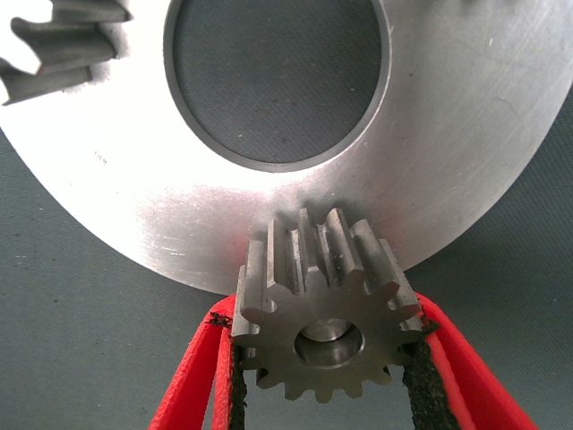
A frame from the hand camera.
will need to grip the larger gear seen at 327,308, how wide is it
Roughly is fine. 4 centimeters
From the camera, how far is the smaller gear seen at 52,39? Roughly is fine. 7 centimeters
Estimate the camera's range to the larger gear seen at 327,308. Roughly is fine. 7 centimeters
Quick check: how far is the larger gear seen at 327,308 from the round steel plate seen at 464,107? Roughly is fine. 6 centimeters
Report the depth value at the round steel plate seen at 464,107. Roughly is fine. 8 centimeters
